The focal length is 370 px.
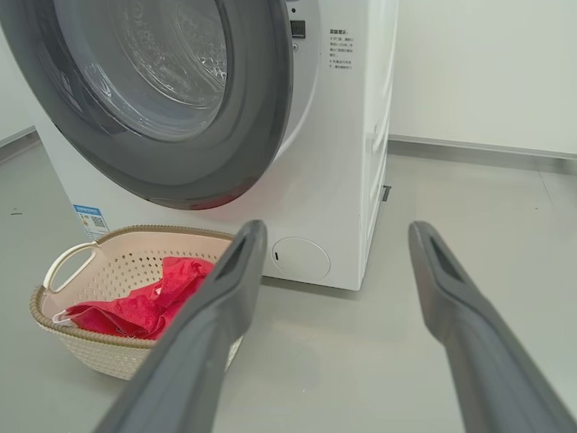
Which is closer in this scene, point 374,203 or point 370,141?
point 370,141

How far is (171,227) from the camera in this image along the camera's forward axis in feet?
2.219

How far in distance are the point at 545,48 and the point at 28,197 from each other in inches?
58.26

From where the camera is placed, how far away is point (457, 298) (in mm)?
80

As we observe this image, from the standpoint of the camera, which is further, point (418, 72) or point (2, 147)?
point (2, 147)

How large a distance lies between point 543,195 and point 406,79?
50.4cm

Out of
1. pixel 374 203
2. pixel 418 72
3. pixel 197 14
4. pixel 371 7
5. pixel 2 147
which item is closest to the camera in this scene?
pixel 371 7

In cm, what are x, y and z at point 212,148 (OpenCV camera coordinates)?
(-10.4, -9.5, 51.5)

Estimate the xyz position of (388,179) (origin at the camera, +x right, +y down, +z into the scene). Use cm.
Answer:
(30.0, -11.3, 106.4)

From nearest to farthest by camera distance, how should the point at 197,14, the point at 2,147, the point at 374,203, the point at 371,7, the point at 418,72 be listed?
1. the point at 371,7
2. the point at 197,14
3. the point at 374,203
4. the point at 418,72
5. the point at 2,147

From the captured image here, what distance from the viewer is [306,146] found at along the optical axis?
53.3 cm

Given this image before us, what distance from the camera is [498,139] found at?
101.8cm

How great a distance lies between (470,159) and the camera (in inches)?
44.70

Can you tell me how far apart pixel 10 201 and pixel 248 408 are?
0.992 meters

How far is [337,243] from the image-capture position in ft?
2.031

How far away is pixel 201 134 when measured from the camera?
0.520 metres

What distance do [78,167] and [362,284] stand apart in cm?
58.6

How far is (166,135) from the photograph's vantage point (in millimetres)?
581

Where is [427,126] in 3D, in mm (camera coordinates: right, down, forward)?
(424, -277, 1072)

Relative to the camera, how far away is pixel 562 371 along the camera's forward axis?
517 mm

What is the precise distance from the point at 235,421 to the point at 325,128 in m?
0.440

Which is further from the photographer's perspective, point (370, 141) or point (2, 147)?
point (2, 147)

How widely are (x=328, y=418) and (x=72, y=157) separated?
631 millimetres
